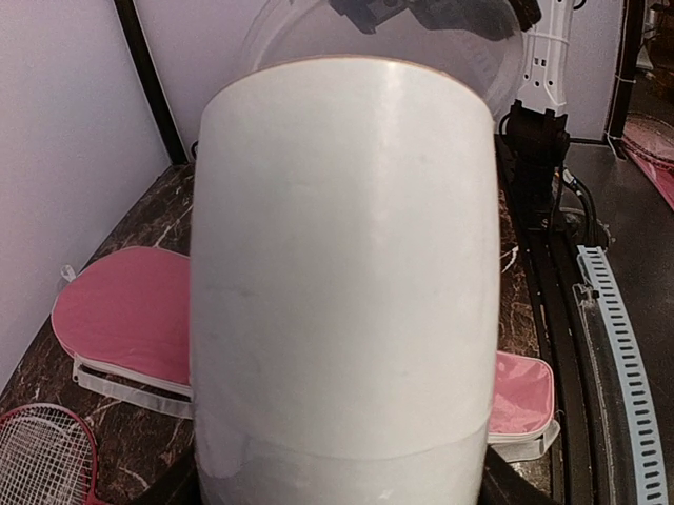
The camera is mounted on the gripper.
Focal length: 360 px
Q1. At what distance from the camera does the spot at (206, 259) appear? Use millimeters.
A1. around 53 millimeters

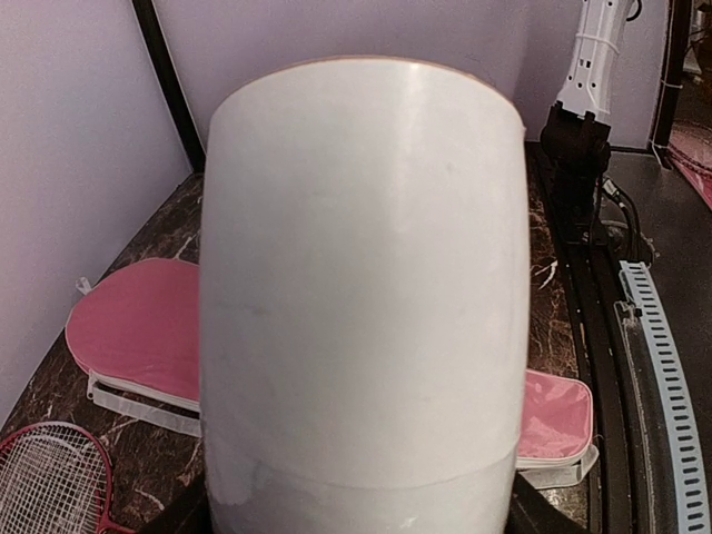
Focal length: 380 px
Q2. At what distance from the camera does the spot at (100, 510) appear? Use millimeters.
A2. around 276 millimeters

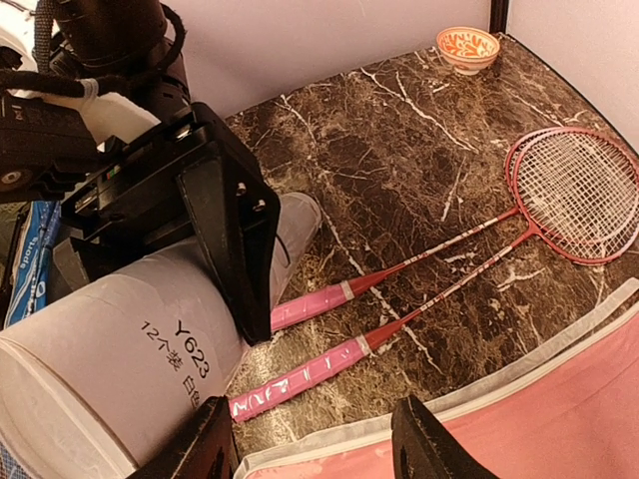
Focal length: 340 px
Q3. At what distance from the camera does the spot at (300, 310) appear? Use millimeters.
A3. around 377 millimeters

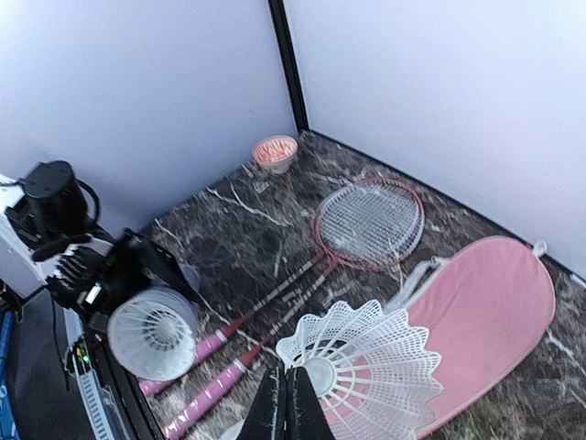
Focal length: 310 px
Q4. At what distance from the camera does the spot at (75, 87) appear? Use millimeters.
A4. around 541 millimeters

